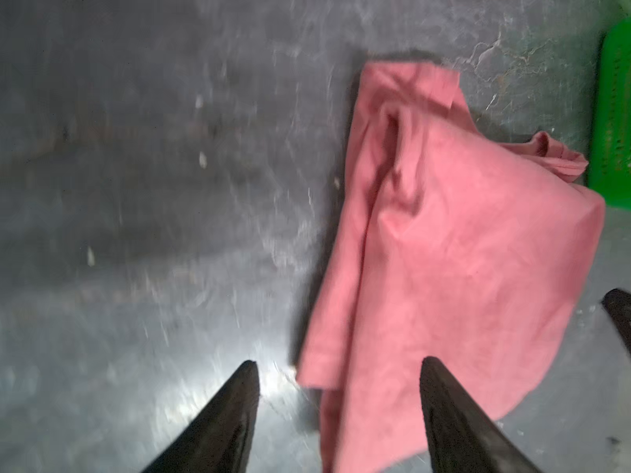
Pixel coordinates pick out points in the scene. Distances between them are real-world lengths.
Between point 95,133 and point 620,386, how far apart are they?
0.89 metres

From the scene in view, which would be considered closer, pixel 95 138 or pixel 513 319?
pixel 95 138

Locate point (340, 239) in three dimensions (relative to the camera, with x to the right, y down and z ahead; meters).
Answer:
(0.015, 0.001, 0.154)

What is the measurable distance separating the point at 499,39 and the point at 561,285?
202 millimetres

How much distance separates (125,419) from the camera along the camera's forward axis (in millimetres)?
131

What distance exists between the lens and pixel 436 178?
14.5cm

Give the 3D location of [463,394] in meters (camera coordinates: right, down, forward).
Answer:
(0.040, 0.040, 0.070)

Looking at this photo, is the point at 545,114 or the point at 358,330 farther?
the point at 545,114

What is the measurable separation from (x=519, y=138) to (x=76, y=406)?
345 millimetres

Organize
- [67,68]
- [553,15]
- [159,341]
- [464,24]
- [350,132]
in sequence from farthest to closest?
[553,15] > [464,24] > [350,132] > [159,341] > [67,68]

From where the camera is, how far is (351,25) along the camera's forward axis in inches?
5.71

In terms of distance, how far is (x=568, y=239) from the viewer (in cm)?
20.0

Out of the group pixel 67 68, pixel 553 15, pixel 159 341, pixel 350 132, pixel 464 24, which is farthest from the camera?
pixel 553 15

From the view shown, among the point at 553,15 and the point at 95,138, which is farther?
the point at 553,15

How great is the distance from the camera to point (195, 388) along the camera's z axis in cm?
14.2

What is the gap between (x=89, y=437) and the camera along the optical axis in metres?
0.13

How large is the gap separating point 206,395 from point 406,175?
0.495 ft

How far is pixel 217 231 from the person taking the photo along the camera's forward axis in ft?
0.44

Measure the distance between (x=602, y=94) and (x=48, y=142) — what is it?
0.47m

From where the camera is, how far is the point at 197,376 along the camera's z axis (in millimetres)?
142

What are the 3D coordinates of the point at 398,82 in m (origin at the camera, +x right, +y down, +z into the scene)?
(0.051, -0.087, 0.152)

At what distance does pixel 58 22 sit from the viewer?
10.1cm

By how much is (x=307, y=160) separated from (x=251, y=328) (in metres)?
0.09
